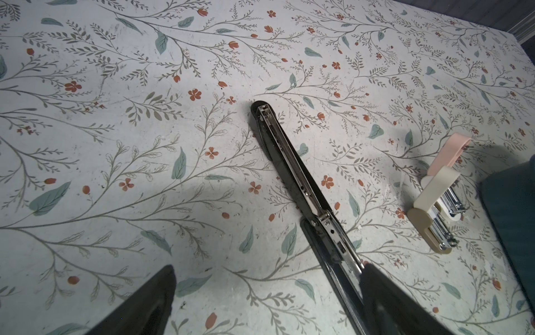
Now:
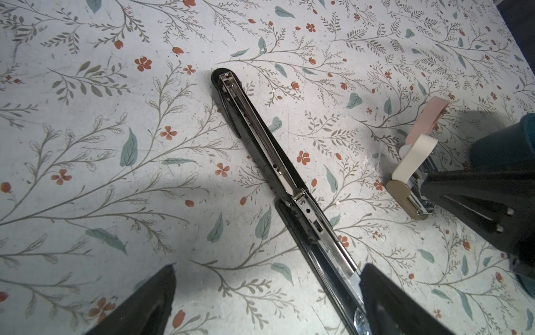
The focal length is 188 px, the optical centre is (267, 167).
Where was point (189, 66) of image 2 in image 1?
[231, 97]
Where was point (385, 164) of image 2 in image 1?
[406, 193]
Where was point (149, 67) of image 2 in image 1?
[199, 97]
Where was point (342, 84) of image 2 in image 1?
[364, 116]
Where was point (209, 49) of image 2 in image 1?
[248, 83]
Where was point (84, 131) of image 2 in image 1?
[146, 148]
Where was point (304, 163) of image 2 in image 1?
[328, 187]
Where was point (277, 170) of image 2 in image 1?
[304, 191]
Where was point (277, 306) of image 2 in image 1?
[300, 322]
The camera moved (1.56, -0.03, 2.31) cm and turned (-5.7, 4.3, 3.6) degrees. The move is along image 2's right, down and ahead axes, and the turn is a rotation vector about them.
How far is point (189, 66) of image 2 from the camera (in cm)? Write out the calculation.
Match in image 1: (231, 97)
Lens distortion: small, but non-square pixels can throw off triangulation
Depth by eye ≈ 21.3 cm
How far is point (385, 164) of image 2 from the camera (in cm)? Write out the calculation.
Match in image 1: (406, 193)
Lens distortion: small
With the camera's turn undone = (406, 193) rotated by (5.7, -4.3, -3.6) degrees = (385, 165)
Parallax in y = 165 - 164 = 1 px, too small to triangulate
Depth by eye ≈ 25.0 cm
